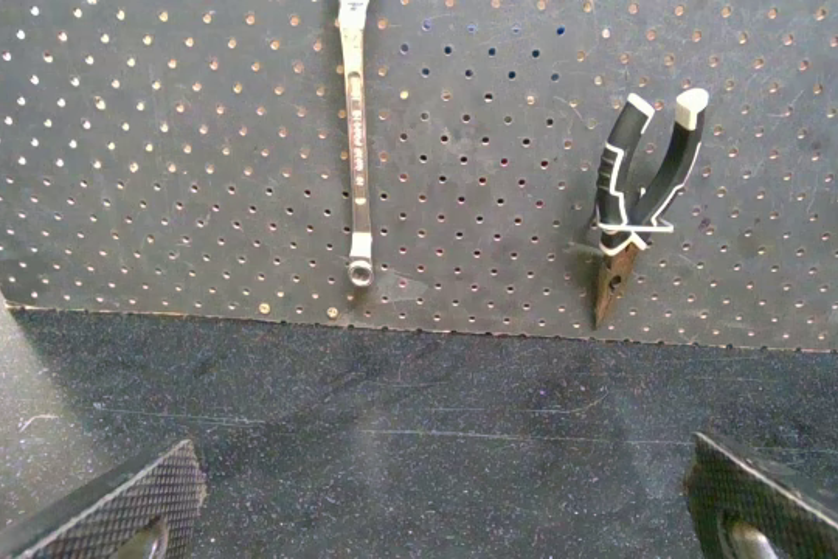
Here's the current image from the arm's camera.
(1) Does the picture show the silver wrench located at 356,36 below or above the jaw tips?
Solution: In the picture, the silver wrench located at 356,36 is above the jaw tips.
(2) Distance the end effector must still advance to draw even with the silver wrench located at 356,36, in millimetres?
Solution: 228 millimetres.
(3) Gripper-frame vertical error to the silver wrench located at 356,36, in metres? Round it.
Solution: Move 0.07 metres up.
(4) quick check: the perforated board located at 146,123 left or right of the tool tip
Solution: From what I can see, left.
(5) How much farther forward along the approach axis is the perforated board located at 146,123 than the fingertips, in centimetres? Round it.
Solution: Something like 25 centimetres.
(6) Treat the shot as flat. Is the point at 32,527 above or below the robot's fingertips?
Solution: The point at 32,527 appears below the robot's fingertips in the shot.
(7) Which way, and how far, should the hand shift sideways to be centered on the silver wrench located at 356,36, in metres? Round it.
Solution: Looks like 0.06 metres left.
